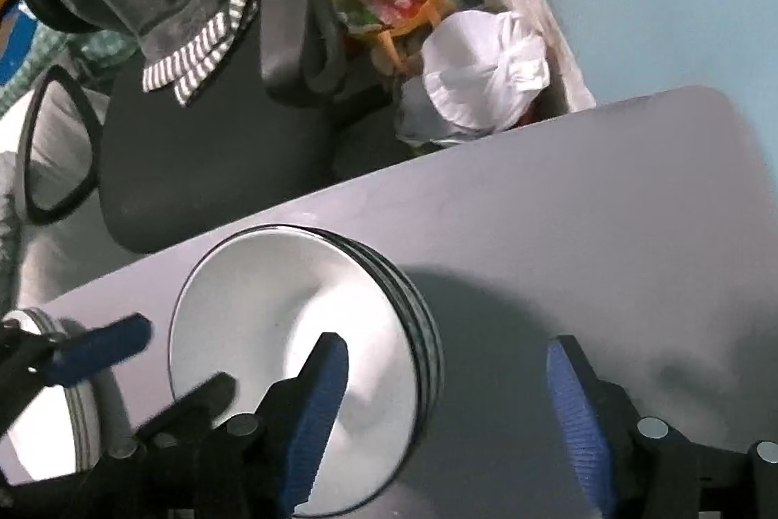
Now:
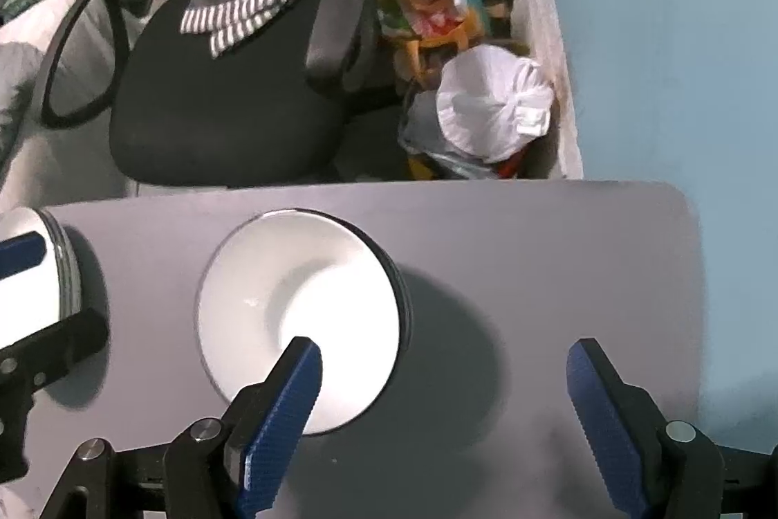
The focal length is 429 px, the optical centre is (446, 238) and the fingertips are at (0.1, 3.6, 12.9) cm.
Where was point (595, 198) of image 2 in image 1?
[618, 121]
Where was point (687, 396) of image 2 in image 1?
[771, 305]
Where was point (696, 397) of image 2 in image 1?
out of view
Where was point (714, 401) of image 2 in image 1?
out of view
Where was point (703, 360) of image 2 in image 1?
out of view
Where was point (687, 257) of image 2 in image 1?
[746, 159]
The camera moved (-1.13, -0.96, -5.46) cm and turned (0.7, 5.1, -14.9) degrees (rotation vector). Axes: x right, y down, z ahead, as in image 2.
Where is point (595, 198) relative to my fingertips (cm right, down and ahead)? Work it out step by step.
Same point in image 1: (618, 121)
Lens distortion: too large to triangulate
Depth ~ 27.7 cm
Right of the camera ~ 10.1 cm
Down from the camera ~ -2.7 cm
Offset = (right, down, depth) - fingertips = (10.1, -2.7, 27.7) - (0.1, 3.6, 12.9) = (10.0, -6.3, 14.8) cm
Between the fingers? no
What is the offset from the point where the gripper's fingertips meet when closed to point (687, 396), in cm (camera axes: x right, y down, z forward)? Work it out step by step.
Same point in image 1: (771, 305)
Lens distortion: too large to triangulate
Depth ~ 25.4 cm
Right of the camera ~ 17.2 cm
Down from the camera ~ 11.2 cm
Offset = (right, down, depth) - fingertips = (17.2, 11.2, 25.4) - (0.1, 3.6, 12.9) = (17.1, 7.6, 12.5) cm
Between the fingers? no
